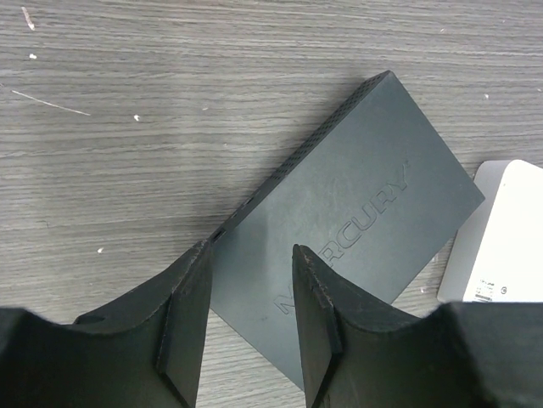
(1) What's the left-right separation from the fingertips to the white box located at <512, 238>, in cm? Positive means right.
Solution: +16.3
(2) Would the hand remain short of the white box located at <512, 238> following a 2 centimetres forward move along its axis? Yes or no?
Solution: yes
